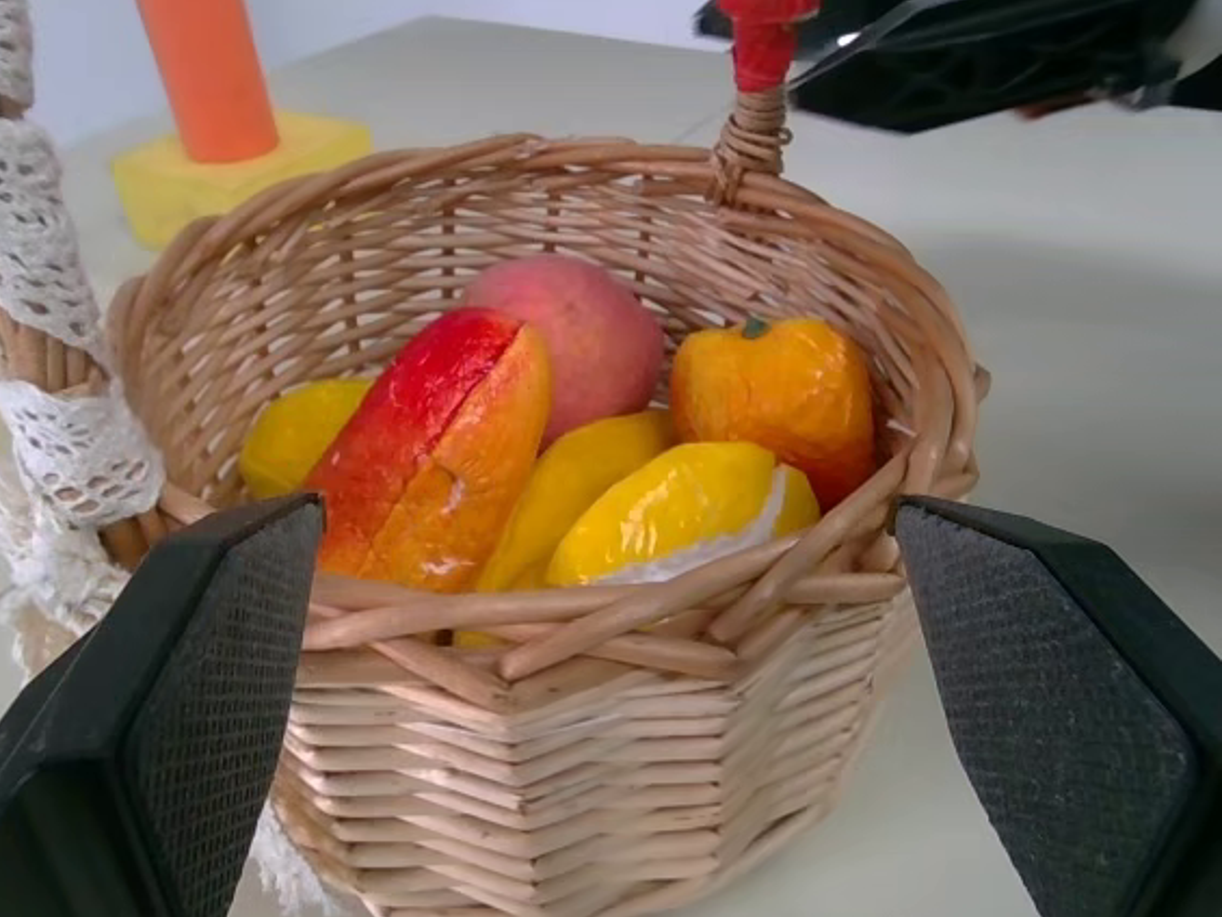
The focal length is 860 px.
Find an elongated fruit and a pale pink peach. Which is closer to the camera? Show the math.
Elongated fruit: pixel (448, 448), depth ≈ 19.6 cm
Pale pink peach: pixel (574, 329), depth ≈ 25.6 cm
Depths: 19.6 < 25.6
Closer to the camera: elongated fruit
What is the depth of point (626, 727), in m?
0.146
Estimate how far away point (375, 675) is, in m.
0.131
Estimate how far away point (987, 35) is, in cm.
18.4
